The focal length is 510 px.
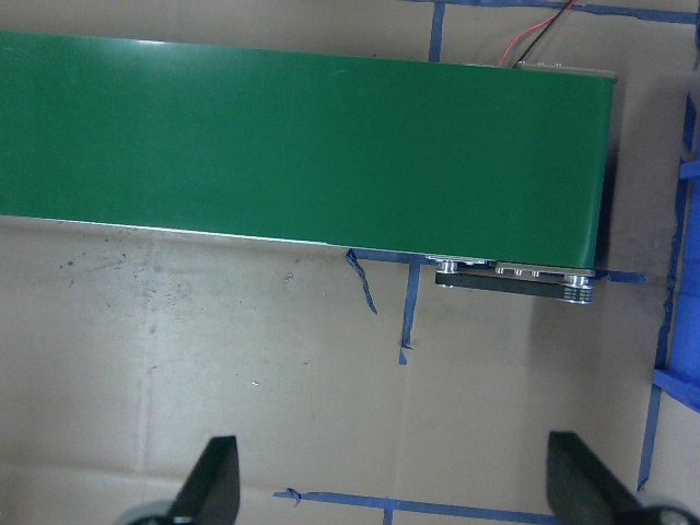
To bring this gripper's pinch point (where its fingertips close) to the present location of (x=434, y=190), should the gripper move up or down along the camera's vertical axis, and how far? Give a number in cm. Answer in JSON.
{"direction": "up", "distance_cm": 11.4}

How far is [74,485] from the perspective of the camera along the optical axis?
19.64 inches

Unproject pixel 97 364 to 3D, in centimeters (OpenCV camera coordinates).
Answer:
(-24.6, 9.9, 49.1)

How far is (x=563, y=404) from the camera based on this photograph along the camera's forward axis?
18.70 inches

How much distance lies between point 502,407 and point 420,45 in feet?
1.125

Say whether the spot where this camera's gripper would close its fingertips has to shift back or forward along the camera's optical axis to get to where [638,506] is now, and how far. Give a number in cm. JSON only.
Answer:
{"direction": "back", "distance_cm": 4.8}

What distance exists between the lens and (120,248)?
1.585 ft

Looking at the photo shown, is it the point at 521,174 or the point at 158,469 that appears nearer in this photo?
the point at 521,174

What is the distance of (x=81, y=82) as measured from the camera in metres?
0.407

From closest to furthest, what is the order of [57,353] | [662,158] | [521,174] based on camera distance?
[521,174]
[662,158]
[57,353]

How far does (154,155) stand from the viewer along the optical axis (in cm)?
40.7

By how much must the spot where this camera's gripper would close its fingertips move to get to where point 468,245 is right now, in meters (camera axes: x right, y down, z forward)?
(0.080, -0.071, 0.241)

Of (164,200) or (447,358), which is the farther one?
(447,358)

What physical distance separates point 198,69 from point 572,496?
0.389 meters

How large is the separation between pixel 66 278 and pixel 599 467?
496 millimetres

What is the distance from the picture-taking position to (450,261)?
41.6cm

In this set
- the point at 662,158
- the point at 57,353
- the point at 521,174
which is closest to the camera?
the point at 521,174

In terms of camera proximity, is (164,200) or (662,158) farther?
(662,158)

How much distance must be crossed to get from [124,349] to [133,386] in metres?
0.037

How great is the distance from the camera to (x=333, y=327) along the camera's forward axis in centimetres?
48.0

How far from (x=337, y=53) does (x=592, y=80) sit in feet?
0.715

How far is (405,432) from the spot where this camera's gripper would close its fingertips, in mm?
341

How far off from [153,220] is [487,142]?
10.70 inches

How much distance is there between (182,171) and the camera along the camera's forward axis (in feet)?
1.335

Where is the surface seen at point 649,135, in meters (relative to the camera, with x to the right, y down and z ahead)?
(0.268, -0.115, 0.458)

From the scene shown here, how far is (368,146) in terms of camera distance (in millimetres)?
400

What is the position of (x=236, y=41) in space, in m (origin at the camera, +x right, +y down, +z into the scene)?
(-0.106, -0.204, 0.468)
